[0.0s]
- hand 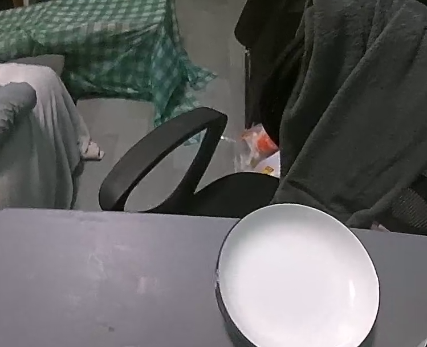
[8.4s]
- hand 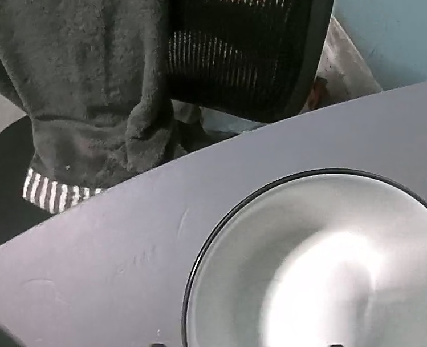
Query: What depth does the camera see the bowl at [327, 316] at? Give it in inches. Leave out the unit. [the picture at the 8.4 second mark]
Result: 5.9
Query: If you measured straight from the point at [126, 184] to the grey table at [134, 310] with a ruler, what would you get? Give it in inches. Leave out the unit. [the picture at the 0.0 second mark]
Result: 8.5
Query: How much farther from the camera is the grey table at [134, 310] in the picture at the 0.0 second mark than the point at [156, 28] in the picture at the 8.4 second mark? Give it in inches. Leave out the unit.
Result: 2.1
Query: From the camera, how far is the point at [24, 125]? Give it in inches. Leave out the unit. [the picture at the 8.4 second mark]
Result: 17.8
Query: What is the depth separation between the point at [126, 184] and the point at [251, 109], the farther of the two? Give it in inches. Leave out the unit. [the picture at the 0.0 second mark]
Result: 34.6
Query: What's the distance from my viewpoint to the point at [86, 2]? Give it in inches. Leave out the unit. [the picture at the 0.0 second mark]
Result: 55.8
